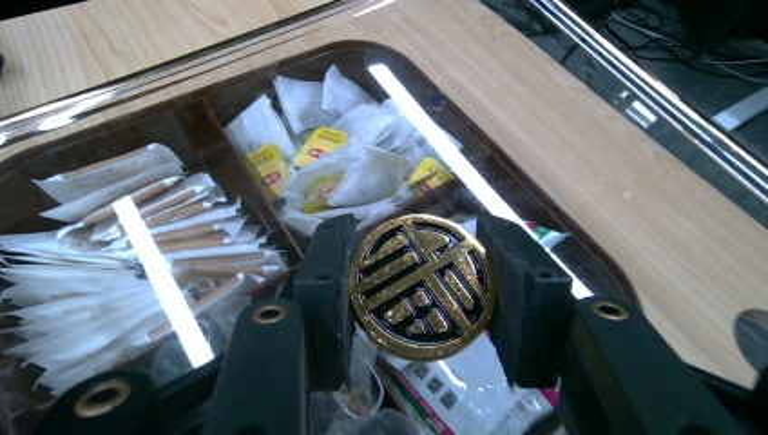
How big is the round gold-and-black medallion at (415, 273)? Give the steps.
Actual span ≈ 3.4 cm
Edge pixels: (389, 221), (455, 352)
Apparent span = √((455 - 389)² + (352 - 221)²) = 147 px
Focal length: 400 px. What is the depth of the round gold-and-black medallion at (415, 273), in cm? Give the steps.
Distance = focal length × actual span / apparent span = 400 × 3.4 / 147 = 9.3 cm
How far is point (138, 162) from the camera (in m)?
0.22
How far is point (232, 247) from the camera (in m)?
0.20
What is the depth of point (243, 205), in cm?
22.8
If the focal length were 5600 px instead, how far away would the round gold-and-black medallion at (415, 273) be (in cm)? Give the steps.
Distance = focal length × actual span / apparent span = 5600 × 3.4 / 147 = 129.5 cm
